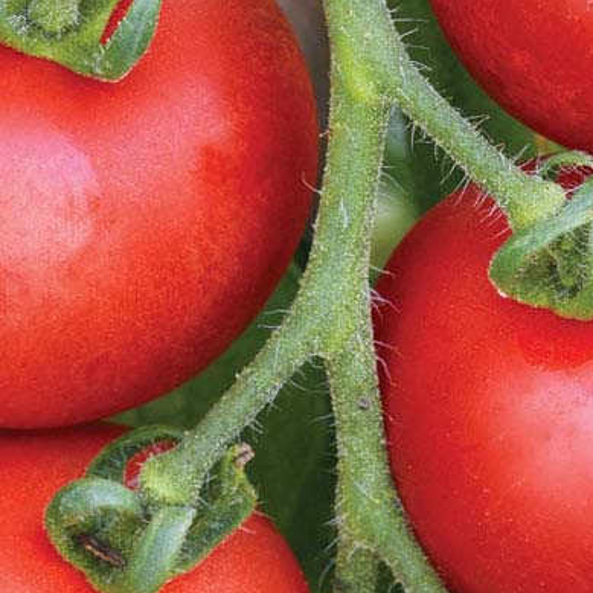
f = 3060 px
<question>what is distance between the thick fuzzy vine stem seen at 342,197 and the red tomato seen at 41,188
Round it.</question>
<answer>4 centimetres or so.</answer>
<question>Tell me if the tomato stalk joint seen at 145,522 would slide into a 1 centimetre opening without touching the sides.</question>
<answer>No.</answer>
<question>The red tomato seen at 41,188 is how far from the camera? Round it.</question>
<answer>36 centimetres from the camera.</answer>
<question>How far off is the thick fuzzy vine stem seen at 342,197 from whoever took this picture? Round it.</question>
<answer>37 centimetres or so.</answer>
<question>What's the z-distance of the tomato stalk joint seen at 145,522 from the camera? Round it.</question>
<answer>About 36 centimetres.</answer>
